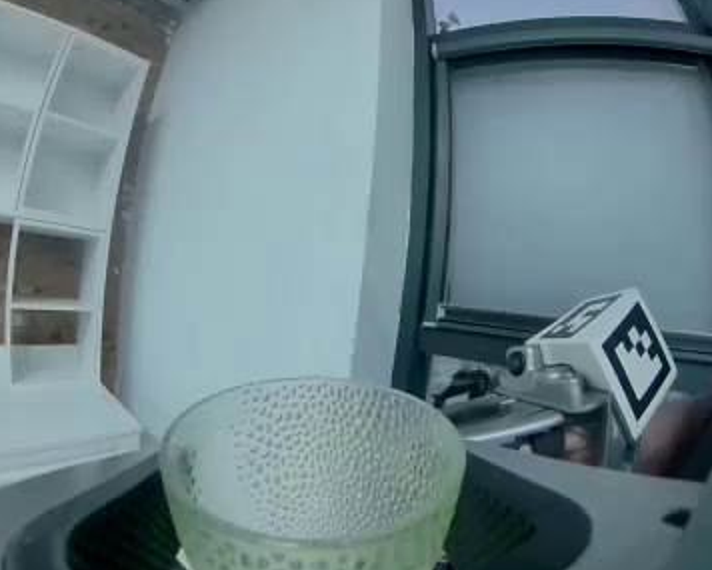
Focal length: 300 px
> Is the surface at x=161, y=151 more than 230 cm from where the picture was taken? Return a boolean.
false
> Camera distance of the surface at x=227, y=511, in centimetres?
I'd estimate 8.0 cm.
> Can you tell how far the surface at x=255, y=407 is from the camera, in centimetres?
Maybe 9.0 cm.
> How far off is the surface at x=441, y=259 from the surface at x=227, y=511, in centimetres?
About 72.5 cm.
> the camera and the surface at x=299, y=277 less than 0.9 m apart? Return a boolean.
true
